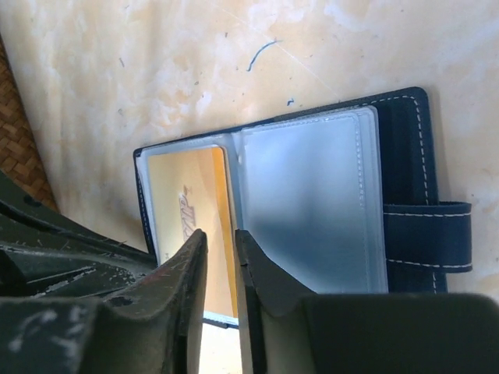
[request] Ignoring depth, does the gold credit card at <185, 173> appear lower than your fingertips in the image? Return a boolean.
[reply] false
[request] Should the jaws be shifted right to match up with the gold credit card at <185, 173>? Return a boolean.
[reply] false
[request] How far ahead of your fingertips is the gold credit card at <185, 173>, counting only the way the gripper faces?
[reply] 1.5 inches
